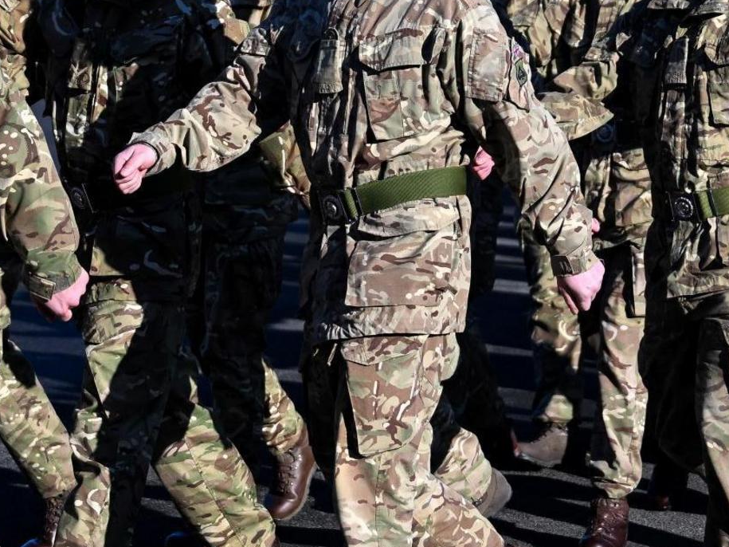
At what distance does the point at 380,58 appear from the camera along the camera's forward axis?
526 cm

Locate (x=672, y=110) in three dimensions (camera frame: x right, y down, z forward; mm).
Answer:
(894, -473, 6051)

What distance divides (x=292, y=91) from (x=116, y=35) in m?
0.77

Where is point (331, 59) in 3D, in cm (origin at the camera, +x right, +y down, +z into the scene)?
(-9, -55, 535)

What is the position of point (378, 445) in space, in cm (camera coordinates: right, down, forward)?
(3, 43, 526)

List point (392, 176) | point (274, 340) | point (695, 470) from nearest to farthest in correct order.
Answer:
point (392, 176)
point (695, 470)
point (274, 340)

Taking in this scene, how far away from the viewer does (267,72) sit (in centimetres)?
559

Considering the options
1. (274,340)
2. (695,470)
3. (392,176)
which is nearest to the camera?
(392,176)

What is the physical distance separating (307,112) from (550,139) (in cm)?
64

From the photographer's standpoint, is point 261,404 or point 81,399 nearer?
point 81,399

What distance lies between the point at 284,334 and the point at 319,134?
19.3 ft

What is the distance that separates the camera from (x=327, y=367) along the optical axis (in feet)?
17.5

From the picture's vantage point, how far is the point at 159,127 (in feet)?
17.6

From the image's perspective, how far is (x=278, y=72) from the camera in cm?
559

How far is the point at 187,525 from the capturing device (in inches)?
272

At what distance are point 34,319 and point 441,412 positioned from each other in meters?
5.74

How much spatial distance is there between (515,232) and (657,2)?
9.56m

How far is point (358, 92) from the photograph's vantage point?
17.4ft

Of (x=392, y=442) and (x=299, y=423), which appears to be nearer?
(x=392, y=442)

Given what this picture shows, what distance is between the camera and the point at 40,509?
24.7 ft

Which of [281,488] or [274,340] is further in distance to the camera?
[274,340]

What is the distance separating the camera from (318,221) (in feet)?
17.9

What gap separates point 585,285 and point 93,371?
141 centimetres
